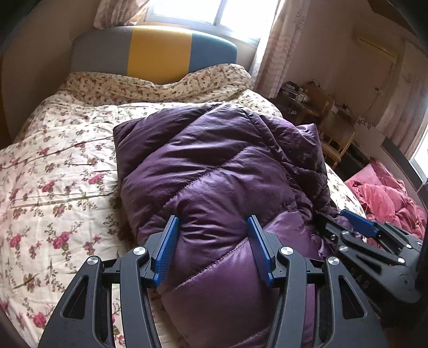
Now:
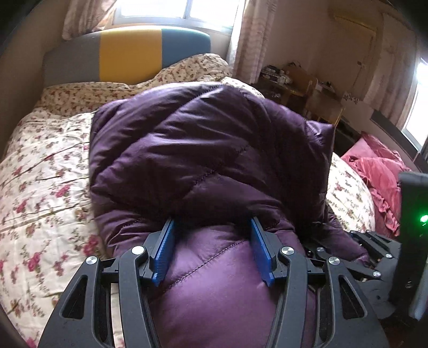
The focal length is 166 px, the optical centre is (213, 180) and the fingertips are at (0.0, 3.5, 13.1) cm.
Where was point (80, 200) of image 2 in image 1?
[115, 190]
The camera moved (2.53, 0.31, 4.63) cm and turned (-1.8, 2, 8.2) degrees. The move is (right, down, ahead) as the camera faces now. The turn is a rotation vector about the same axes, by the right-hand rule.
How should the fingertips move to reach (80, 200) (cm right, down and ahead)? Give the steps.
In image 1: (115, 190)
Lens distortion: too large to triangulate
Depth by eye ≈ 17.2 cm
Right of the camera ≈ -18.2 cm
Down from the camera ≈ 2.7 cm
From the fingertips = (right, down, depth) - fingertips = (-18.2, 2.7, 17.2) - (0.0, 3.5, 13.1) = (-18.2, -0.8, 4.1) cm
Would closing now pinch that exact spot? no
